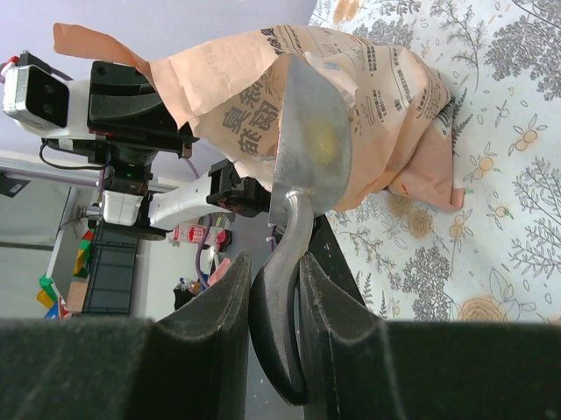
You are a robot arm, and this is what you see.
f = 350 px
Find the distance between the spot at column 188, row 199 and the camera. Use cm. 58.6 centimetres
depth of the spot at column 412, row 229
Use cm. 34.4 centimetres
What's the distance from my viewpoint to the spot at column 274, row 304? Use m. 0.113 metres
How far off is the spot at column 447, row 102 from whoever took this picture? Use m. 0.304 metres
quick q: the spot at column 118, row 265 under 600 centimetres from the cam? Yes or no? yes
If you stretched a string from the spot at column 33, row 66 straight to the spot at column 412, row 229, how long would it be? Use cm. 36.3 centimetres
